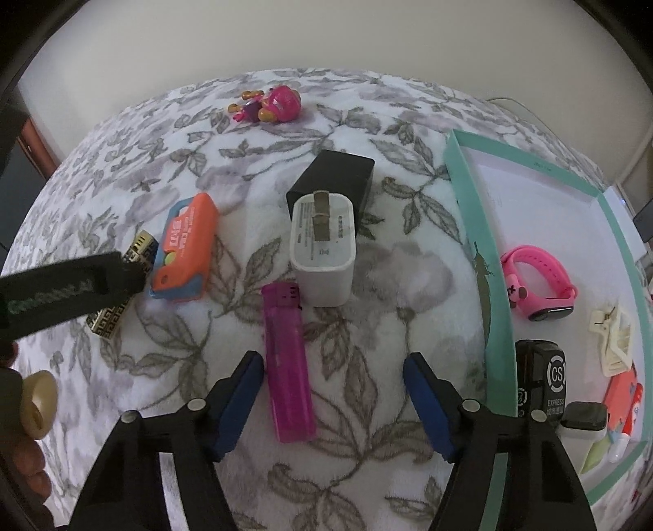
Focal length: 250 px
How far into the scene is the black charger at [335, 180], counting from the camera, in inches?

5in

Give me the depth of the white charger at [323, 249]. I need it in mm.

103mm

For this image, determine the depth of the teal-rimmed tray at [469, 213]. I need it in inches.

6in

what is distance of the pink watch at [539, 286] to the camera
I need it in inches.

5in

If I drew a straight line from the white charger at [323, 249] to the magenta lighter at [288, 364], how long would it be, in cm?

6cm

